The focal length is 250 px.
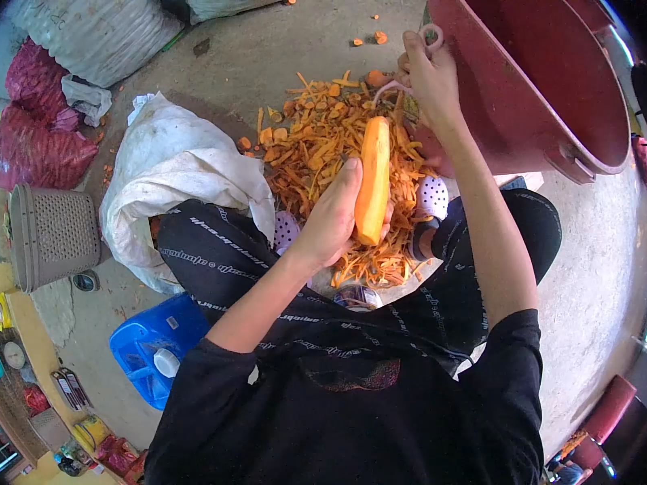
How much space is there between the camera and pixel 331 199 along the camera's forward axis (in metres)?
0.241

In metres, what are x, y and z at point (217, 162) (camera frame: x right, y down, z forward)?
(-0.221, -0.170, 0.472)

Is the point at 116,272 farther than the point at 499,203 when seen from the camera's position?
Yes

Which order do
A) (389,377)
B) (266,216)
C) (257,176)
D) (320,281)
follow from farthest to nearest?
(320,281)
(266,216)
(257,176)
(389,377)

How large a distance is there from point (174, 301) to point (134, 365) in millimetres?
227

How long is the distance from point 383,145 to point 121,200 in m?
0.454

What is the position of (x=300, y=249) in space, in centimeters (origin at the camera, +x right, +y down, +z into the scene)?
(-2.4, 0.7, 25.8)

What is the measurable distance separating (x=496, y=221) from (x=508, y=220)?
0.018m

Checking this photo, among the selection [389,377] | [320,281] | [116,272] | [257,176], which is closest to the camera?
[389,377]

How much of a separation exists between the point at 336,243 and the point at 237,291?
172 millimetres

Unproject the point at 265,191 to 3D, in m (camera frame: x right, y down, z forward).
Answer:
(-0.138, -0.122, 0.574)

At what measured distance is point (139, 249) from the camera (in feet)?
1.520

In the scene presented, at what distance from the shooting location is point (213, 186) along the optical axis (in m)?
0.469

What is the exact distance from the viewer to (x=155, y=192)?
40.2 cm

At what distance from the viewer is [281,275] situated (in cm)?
26.8

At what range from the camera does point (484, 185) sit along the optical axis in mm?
213

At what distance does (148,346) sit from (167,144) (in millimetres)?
561

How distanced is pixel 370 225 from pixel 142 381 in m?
0.698

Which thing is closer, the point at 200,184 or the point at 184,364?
the point at 184,364

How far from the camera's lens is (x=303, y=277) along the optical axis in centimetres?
27.4

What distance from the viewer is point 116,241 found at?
370 millimetres

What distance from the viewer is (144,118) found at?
23.78 inches
